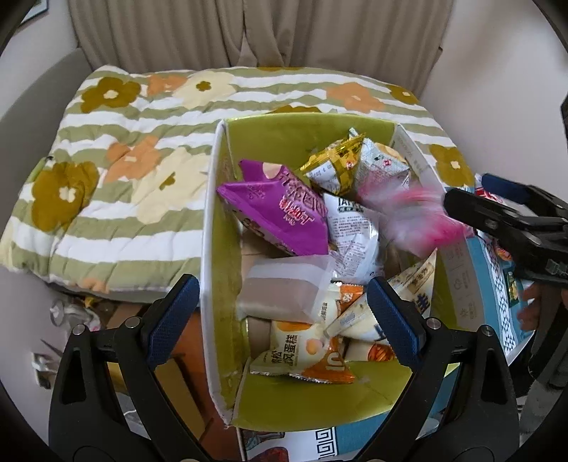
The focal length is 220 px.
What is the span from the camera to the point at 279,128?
0.838ft

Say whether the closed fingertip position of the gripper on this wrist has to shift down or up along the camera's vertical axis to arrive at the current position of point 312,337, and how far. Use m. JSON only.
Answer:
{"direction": "down", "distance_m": 0.075}

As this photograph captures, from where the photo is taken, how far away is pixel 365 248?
0.731 feet

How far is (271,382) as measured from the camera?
16.3cm

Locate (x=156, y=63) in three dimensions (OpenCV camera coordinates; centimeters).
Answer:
(-73.6, -89.3, 86.4)

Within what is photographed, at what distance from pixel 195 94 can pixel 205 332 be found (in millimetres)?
893

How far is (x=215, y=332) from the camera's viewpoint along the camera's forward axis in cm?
12.9

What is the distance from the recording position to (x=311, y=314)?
17.7 centimetres

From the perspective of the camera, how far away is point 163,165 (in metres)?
0.568

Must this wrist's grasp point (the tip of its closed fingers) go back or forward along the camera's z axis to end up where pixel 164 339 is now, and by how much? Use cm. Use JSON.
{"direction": "back", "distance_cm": 6.4}

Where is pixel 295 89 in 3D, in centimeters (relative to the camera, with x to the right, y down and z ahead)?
(5.1, -55.3, 83.2)

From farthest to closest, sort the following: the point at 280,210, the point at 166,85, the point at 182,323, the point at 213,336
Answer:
1. the point at 166,85
2. the point at 280,210
3. the point at 213,336
4. the point at 182,323

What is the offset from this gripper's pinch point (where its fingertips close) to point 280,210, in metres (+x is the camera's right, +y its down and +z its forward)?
(-0.003, -0.042, 0.076)

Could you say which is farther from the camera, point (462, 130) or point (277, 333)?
point (462, 130)

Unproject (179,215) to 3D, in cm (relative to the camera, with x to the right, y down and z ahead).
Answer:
(-25.5, -0.6, 49.1)

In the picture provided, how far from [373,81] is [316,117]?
3.575 ft

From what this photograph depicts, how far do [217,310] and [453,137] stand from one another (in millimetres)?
1354

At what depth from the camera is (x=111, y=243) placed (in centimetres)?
42.2

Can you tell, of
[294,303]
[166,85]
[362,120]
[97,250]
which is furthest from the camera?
[166,85]

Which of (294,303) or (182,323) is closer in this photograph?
(182,323)

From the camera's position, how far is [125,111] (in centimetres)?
61.3

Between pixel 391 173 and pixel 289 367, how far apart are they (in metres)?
0.223

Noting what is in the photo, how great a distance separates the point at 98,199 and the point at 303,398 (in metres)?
0.689

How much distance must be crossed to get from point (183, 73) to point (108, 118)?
0.502 metres

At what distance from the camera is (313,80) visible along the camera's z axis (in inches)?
34.48

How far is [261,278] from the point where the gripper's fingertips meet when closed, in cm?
8.7

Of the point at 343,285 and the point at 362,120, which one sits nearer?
the point at 343,285
